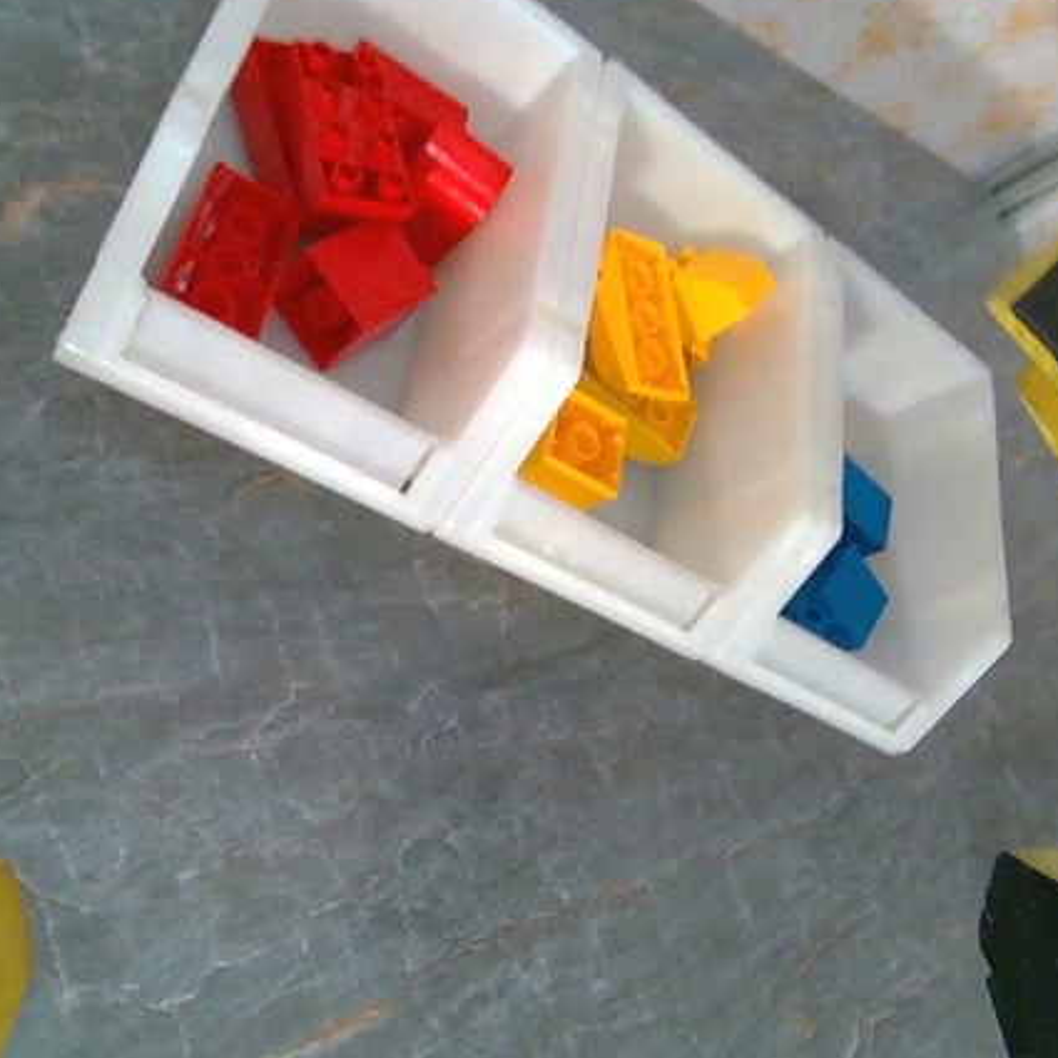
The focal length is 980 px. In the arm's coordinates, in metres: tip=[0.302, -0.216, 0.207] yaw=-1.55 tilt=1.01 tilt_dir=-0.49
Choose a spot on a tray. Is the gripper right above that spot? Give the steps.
Tray: at (449, 466)
Spot straight below the gripper: (26, 924)
Gap right in the image ≈ 0.090 m
Gap up in the image ≈ 0.130 m
Image right, in the arm's axes = (cos(yaw), sin(yaw)) = (cos(-1.55), sin(-1.55)) = (0.021, -1.000)
Image up, in the arm's axes = (-sin(yaw), cos(yaw)) = (1.000, 0.021)
Move = gap right × image right + gap up × image up = 0.090 × (0.021, -1.000) + 0.130 × (1.000, 0.021) = (0.132, -0.087) m
Target = tip + move = (0.302, -0.216) + (0.132, -0.087) = (0.434, -0.303) m
Distance to move = √(0.132² + (-0.087)²) = 0.158 m
Lined up (within 0.02 m)? 0.158 ≥ 0.02, so no
